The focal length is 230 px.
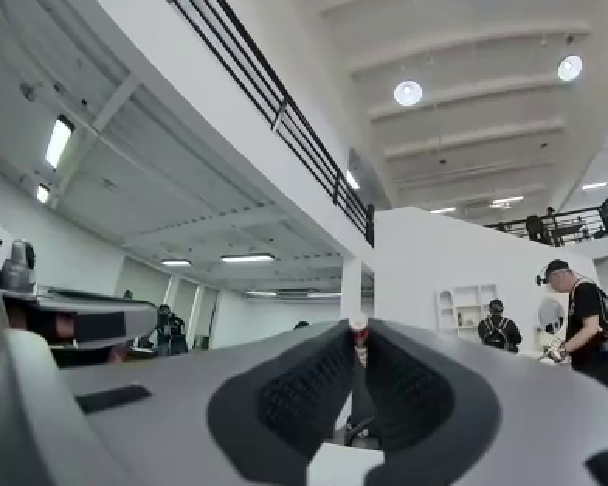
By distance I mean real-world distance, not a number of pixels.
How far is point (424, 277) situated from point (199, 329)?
24.389 ft

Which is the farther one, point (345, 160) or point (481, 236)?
point (345, 160)

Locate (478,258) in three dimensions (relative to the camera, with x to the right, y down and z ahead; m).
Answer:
(3.036, 0.376, 3.432)

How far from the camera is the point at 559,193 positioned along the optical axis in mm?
5273

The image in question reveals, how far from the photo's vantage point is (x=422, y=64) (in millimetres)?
3906

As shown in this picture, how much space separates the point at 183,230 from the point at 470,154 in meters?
7.913

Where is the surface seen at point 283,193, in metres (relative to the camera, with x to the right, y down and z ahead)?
(-0.214, -0.480, 2.294)

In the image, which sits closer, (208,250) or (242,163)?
(242,163)

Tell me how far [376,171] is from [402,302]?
133.94 inches

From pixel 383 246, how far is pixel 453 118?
4.244 m

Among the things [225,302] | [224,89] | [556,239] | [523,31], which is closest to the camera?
[224,89]

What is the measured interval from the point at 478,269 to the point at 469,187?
217.32 inches

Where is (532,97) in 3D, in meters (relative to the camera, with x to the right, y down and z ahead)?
(5.835, -3.716, 3.480)

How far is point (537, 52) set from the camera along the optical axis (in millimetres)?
2479

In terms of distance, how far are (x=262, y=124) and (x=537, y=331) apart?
4.838 m

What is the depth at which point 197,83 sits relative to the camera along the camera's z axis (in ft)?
4.792

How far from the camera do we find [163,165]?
2627 millimetres

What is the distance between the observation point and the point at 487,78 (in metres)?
3.624

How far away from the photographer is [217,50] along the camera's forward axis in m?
1.815

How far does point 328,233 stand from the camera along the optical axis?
9.999 ft

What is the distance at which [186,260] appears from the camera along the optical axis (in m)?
5.637

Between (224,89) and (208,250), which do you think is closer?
(224,89)

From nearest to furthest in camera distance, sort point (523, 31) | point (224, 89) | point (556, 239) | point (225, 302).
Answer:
point (224, 89) → point (523, 31) → point (556, 239) → point (225, 302)
